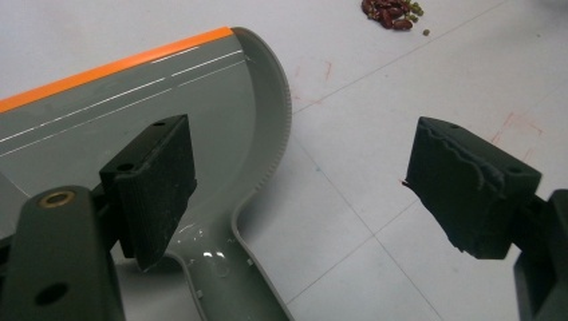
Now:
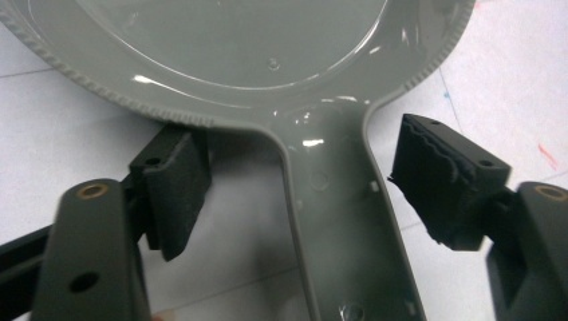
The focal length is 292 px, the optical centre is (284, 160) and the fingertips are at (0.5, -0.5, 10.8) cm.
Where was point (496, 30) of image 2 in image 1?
[339, 112]
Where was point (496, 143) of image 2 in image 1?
[367, 189]
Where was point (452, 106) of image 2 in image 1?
[324, 176]
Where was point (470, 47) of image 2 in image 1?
[324, 131]
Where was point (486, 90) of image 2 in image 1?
[346, 155]
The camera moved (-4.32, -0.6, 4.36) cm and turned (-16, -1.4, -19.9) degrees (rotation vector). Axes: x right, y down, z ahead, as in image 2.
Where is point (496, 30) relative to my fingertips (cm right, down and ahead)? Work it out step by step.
In image 1: (339, 112)
Lens distortion: small
Without the rotation = (339, 112) rotated by (16, 1.4, 19.9) degrees = (380, 49)
Disparity in x = 380 - 496 = -116 px
Pixels from centre = 380 - 284 = 96 px
Depth = (focal length * move right - pixels from centre * move ahead) / disparity = (292 * (-4.32) - 96 * 4.36) / (-116) = (-1261.44 - 418.56) / (-116) = -1680 / (-116) = 14.5 cm
Right of the camera ~ 10.7 cm
Down from the camera ~ -6.6 cm
From the fingertips = (right, down, depth) - fingertips = (10.7, -6.6, 14.5) - (0.5, -0.5, 10.8) = (10.2, -6.1, 3.7) cm
Between the fingers? no
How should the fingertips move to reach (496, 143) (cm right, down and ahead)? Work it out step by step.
In image 1: (367, 189)
Lens distortion: small
Without the rotation = (367, 189) rotated by (16, 1.4, 19.9) degrees = (374, 137)
Disparity in x = 374 - 496 = -122 px
Pixels from centre = 374 - 284 = 90 px
Depth = (focal length * move right - pixels from centre * move ahead) / disparity = (292 * (-4.32) - 90 * 4.36) / (-122) = (-1261.44 - 392.4) / (-122) = -1653.84 / (-122) = 13.6 cm
Right of the camera = (x - centre x) * depth / focal length = (496 - 284) * 13.6 / 292 = 9.9 cm
Down from the camera = (y - centre y) * depth / focal length = (143 - 160) * 13.6 / 292 = -0.8 cm
From the fingertips = (right, down, depth) - fingertips = (9.9, -0.8, 13.6) - (0.5, -0.5, 10.8) = (9.4, -0.3, 2.8) cm
Between the fingers? no
